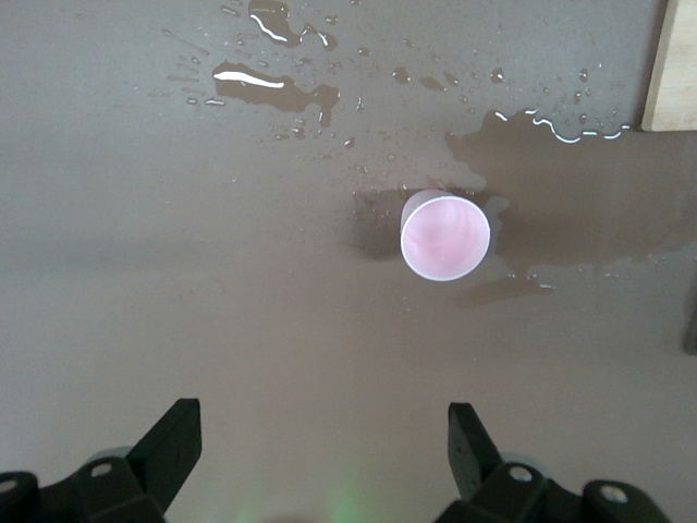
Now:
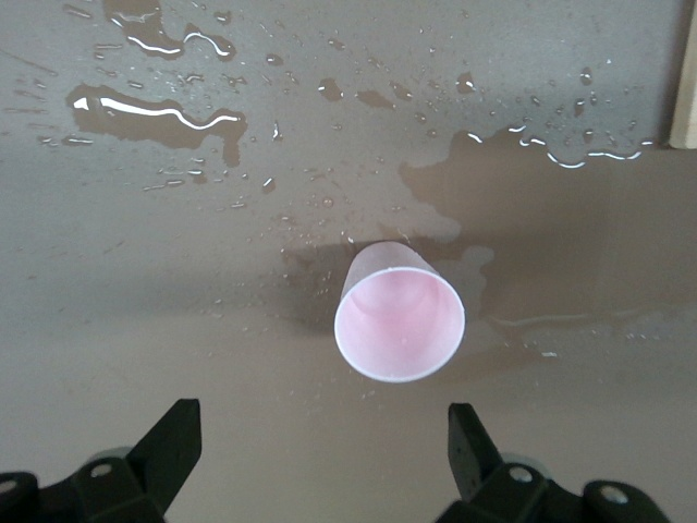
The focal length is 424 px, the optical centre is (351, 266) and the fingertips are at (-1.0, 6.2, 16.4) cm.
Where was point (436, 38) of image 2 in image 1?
[479, 42]
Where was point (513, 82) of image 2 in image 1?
[531, 76]
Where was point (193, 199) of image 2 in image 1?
[293, 150]
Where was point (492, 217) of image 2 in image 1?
[510, 176]
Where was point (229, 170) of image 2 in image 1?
[322, 130]
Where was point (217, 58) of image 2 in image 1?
[323, 48]
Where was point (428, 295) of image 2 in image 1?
[466, 222]
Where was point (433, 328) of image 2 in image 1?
[465, 249]
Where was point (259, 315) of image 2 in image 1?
[331, 242]
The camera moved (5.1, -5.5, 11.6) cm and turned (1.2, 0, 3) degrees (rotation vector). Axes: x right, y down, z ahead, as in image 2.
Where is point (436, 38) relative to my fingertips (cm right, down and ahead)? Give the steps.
In image 1: (479, 42)
Lens distortion: small
With the camera's turn undone = (479, 42) rotated by (-1.2, 0, -3) degrees = (466, 47)
Disparity in x = 466 - 436 = 30 px
Pixels from centre = 466 - 351 = 115 px
Depth = (focal length * move right - pixels from centre * move ahead) / disparity = (424 * 5.1 - 115 * 11.6) / 30 = (2162.4 - 1334) / 30 = 828.4 / 30 = 27.6 cm
Right of the camera = (x - centre x) * depth / focal length = (436 - 351) * 27.6 / 424 = 5.5 cm
Down from the camera = (y - centre y) * depth / focal length = (38 - 266) * 27.6 / 424 = -14.8 cm
Offset = (right, down, depth) - fingertips = (5.5, -14.8, 27.6) - (-1.0, 6.2, 16.4) = (6.5, -21.0, 11.2) cm
Between the fingers? no
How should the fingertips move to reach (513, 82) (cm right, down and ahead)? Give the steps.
In image 1: (531, 76)
Lens distortion: small
With the camera's turn undone = (531, 76) rotated by (-1.2, 0, -3) degrees = (519, 78)
Disparity in x = 519 - 513 = 6 px, too small to triangulate
Estimated depth: about 28.1 cm
Right of the camera = (x - centre x) * depth / focal length = (513 - 351) * 28.1 / 424 = 10.7 cm
Down from the camera = (y - centre y) * depth / focal length = (82 - 266) * 28.1 / 424 = -12.2 cm
Offset = (right, down, depth) - fingertips = (10.7, -12.2, 28.1) - (-1.0, 6.2, 16.4) = (11.7, -18.4, 11.7) cm
Between the fingers? no
